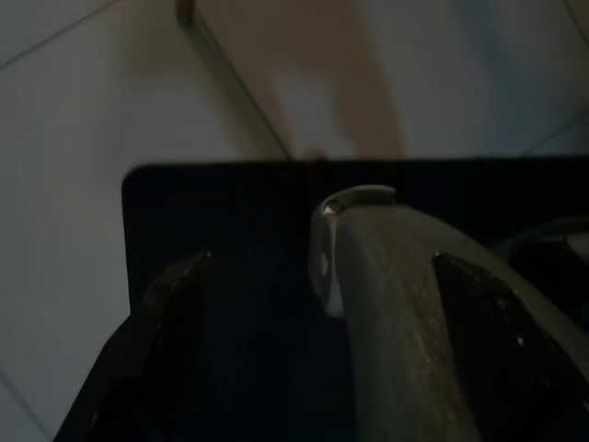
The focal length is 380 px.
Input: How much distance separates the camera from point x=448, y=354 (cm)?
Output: 10.5 cm
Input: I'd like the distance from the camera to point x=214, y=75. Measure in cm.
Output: 52.2 cm
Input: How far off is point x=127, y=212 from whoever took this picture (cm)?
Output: 50.5 cm
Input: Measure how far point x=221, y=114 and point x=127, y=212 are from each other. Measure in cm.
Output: 18.6 cm
